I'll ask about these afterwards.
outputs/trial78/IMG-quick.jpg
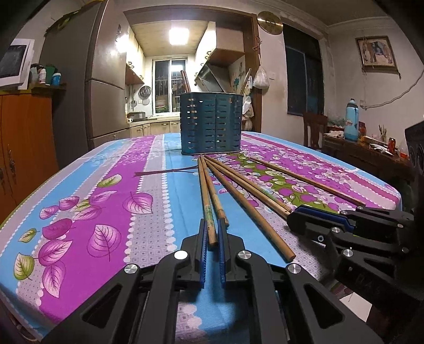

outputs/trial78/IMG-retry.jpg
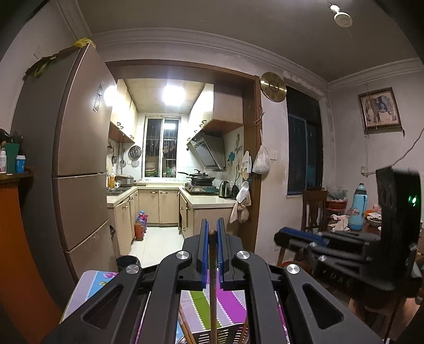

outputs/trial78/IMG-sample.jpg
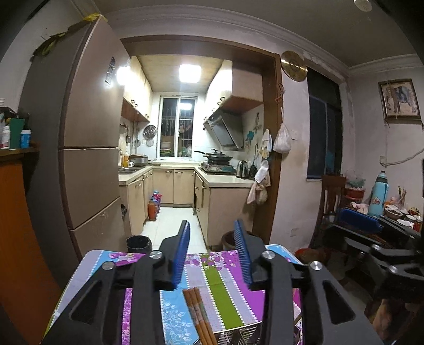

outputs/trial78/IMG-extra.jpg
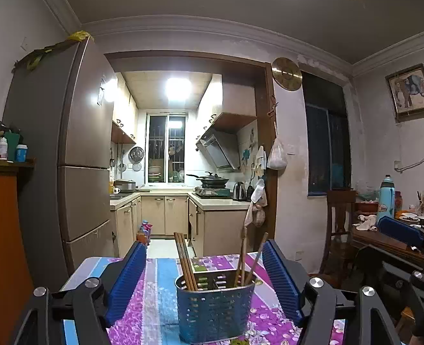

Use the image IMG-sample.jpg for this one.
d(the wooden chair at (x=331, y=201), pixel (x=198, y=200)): 177.0 cm
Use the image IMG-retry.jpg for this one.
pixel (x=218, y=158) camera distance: 226.6 cm
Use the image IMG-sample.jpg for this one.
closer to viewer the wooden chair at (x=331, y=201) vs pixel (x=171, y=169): the wooden chair at (x=331, y=201)
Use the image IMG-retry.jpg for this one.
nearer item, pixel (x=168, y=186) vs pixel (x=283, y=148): pixel (x=283, y=148)
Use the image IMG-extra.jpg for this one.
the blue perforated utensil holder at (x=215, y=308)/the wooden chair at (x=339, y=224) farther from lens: the wooden chair
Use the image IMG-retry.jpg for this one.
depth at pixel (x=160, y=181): 326.6 cm
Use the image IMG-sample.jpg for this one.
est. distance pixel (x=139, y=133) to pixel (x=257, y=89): 249.1 cm
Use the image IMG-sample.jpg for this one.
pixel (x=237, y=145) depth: 212.0 cm
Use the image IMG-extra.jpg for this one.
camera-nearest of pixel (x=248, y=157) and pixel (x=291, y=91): pixel (x=291, y=91)
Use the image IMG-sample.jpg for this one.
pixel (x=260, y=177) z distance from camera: 144.2 cm
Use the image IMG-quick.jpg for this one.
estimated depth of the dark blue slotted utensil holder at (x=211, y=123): 34.1 cm
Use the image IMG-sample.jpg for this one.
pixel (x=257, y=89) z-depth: 147.4 cm
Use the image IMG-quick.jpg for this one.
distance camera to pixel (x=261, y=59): 130.9 cm
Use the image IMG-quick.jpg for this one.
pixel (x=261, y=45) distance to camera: 124.2 cm
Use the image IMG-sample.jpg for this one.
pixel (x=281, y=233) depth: 150.3 cm
